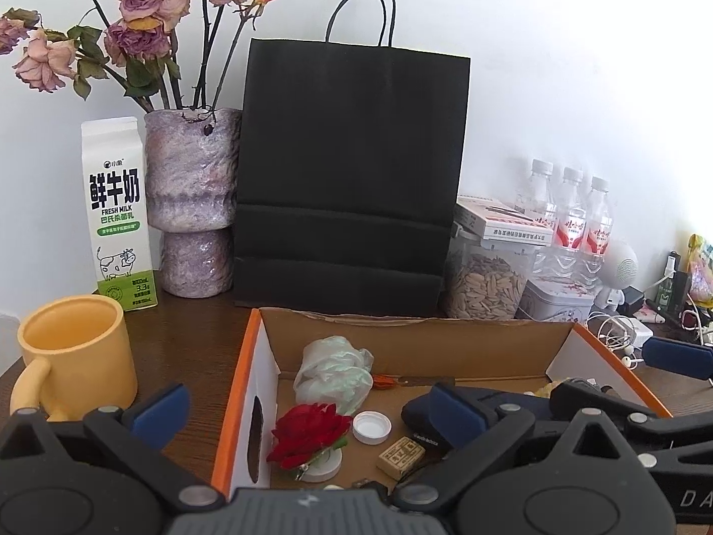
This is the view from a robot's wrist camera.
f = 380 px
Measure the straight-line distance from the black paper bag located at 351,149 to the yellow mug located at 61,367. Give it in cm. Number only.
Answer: 35.3
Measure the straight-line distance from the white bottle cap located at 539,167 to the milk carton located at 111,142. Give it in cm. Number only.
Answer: 56.4
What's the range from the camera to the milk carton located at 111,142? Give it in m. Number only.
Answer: 0.355
